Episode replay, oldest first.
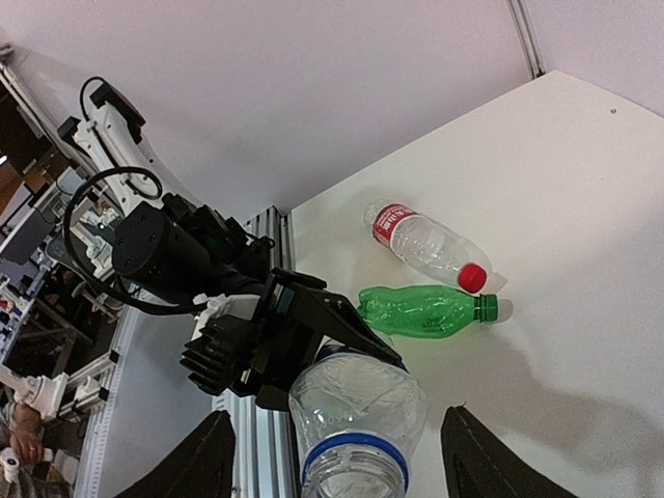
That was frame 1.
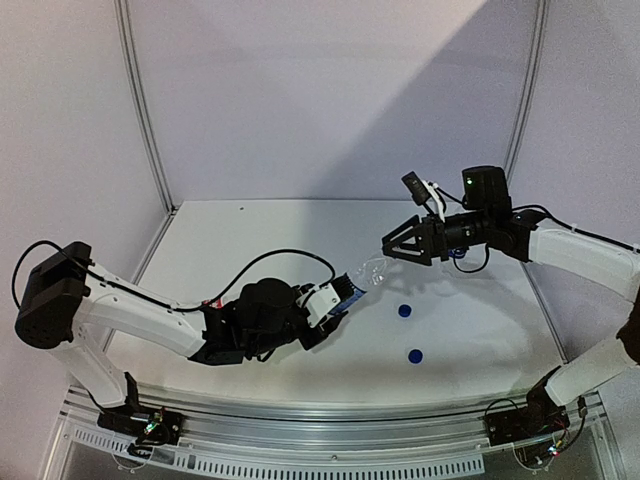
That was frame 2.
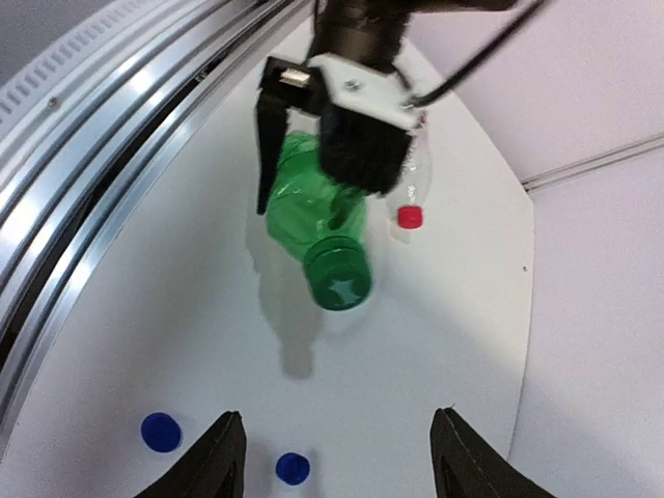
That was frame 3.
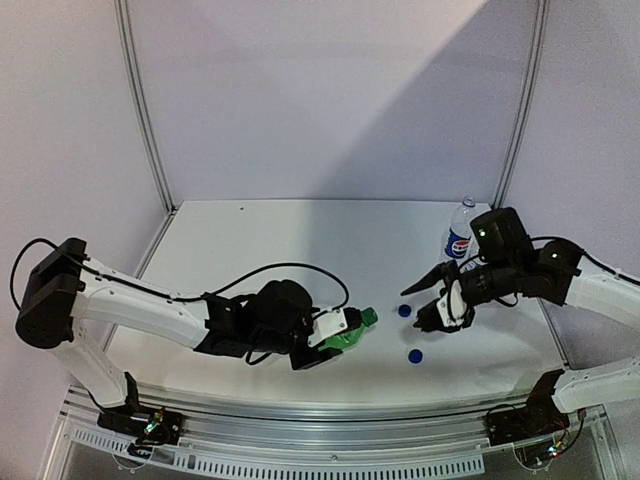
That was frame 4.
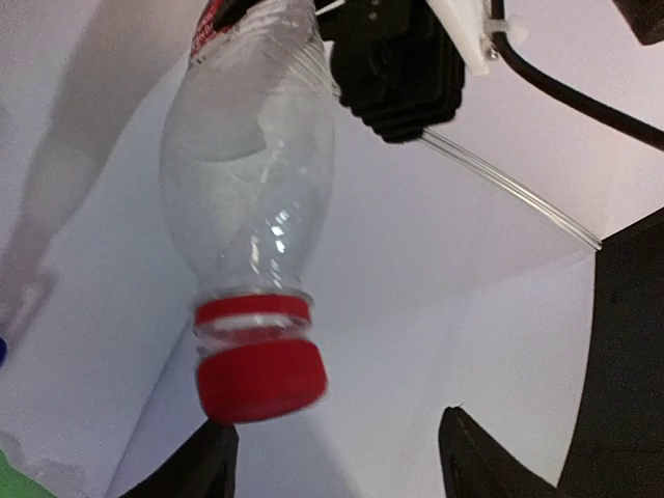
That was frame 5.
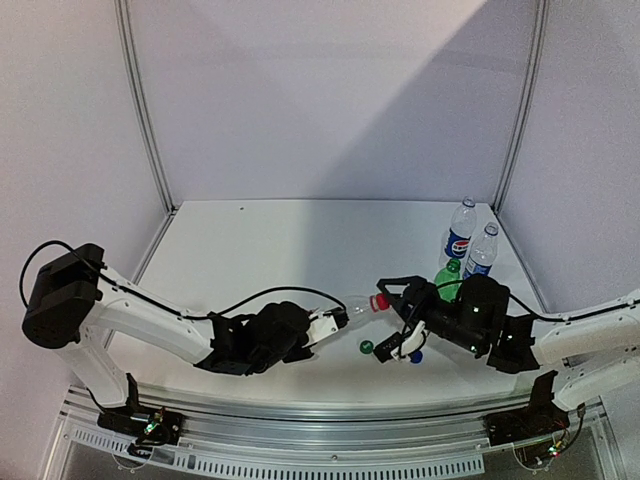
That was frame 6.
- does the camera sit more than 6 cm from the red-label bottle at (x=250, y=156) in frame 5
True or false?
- true
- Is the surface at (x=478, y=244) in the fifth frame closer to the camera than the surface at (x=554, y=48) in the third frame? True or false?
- false
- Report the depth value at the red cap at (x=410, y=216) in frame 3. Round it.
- approx. 40 cm
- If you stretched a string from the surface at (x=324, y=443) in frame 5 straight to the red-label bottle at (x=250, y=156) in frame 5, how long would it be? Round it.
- approx. 63 cm
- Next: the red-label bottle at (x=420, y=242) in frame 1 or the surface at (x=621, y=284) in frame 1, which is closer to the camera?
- the surface at (x=621, y=284) in frame 1
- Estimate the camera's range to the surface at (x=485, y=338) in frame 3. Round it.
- approx. 53 cm
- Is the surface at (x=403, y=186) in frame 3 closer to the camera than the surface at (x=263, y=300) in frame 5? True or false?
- false
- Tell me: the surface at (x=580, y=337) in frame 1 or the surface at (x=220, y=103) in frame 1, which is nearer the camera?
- the surface at (x=580, y=337) in frame 1
